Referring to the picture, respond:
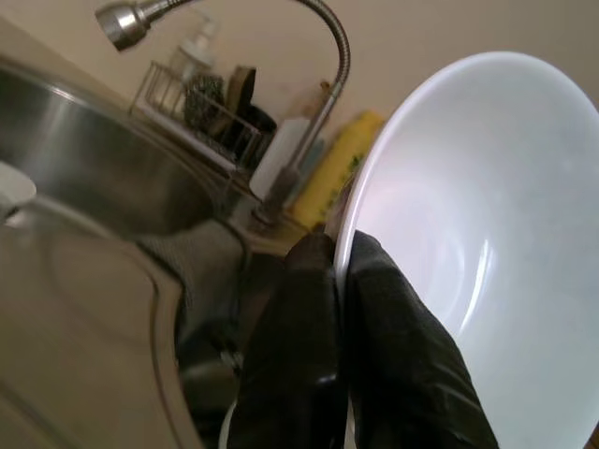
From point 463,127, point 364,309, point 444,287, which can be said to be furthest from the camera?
point 444,287

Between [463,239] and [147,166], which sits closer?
[463,239]

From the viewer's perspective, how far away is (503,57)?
0.10 meters

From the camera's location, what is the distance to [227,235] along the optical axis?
38.0 centimetres

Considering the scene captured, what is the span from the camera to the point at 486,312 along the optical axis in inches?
6.17

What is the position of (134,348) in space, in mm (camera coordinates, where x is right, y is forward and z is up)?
(-83, 190, -66)

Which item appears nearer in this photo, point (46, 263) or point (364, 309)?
point (364, 309)

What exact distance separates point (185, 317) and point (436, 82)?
0.743 feet

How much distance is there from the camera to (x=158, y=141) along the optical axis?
1.781 feet

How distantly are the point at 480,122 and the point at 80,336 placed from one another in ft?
0.63

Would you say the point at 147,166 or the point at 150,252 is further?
the point at 147,166

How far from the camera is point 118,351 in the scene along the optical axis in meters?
0.18

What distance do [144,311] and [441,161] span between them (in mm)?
179

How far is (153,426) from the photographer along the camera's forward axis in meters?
0.16

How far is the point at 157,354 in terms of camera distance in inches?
7.72

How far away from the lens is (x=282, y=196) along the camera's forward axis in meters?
0.46

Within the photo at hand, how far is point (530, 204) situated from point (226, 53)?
548 mm

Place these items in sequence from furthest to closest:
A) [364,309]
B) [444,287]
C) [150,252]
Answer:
1. [150,252]
2. [444,287]
3. [364,309]

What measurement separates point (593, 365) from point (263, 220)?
0.37 metres

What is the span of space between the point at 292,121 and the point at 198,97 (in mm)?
142

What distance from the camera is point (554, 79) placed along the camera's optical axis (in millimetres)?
106

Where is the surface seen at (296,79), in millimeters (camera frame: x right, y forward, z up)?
(-4, 568, 208)

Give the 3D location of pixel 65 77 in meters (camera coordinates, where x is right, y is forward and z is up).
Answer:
(-0.349, 0.565, 0.210)
